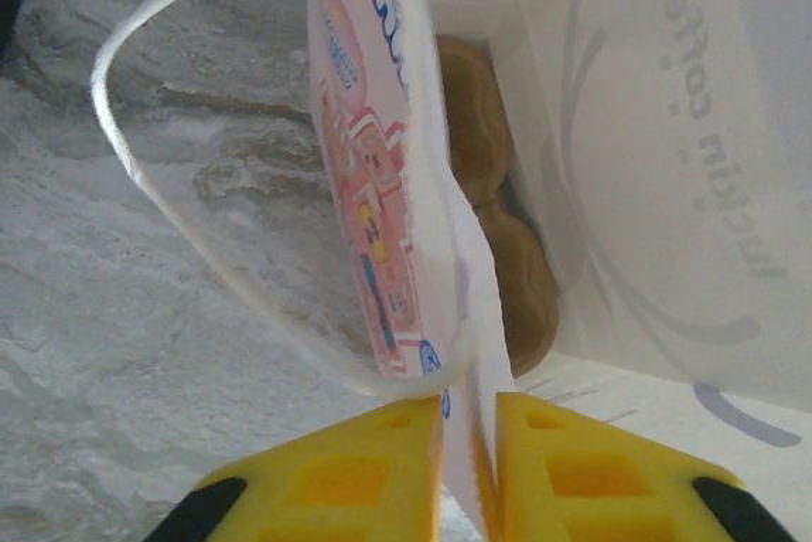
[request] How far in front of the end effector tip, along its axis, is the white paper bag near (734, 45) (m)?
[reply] roughly 0.106 m
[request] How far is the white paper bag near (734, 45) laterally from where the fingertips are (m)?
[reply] right: 0.081 m
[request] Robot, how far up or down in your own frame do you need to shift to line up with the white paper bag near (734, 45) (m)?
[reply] up: 0.046 m
